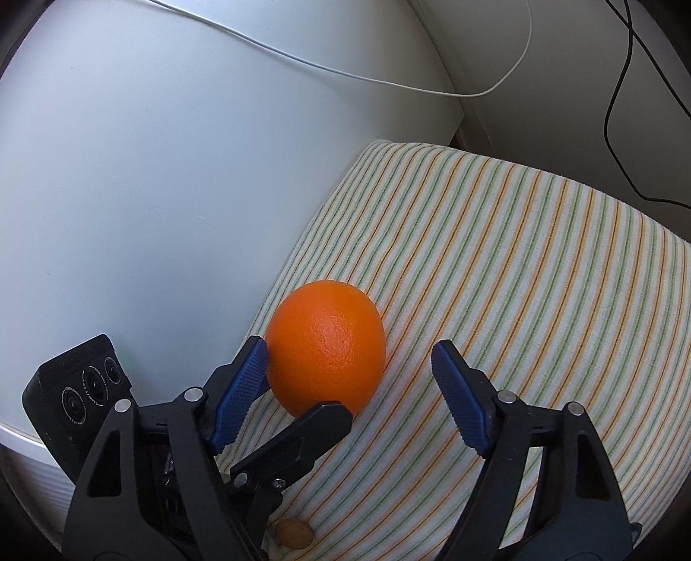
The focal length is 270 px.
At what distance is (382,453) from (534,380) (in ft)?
0.249

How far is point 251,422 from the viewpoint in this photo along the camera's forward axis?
0.509ft

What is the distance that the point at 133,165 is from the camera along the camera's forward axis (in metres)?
0.105

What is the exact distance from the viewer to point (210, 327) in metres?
0.178

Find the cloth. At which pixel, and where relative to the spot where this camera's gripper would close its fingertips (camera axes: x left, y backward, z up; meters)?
[518, 281], offset (-0.075, 0.030, 0.033)

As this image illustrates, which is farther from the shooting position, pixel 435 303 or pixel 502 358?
pixel 435 303

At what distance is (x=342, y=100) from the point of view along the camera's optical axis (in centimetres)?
17.6

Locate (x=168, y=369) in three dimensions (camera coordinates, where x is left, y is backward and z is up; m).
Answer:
(0.136, -0.163, -0.074)

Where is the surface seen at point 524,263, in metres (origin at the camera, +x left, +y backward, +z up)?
(-0.080, -0.099, 0.004)

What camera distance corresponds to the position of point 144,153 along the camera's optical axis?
0.107 m

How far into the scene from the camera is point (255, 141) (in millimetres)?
150

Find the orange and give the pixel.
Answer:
(326, 345)

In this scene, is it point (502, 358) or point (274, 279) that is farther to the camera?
point (274, 279)

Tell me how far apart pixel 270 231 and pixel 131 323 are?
120 mm

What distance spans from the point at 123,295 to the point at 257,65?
17.0cm

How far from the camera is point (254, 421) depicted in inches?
6.07

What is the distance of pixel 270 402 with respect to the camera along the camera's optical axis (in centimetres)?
15.3

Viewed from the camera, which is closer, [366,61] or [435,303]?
[435,303]

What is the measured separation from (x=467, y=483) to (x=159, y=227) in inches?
8.17
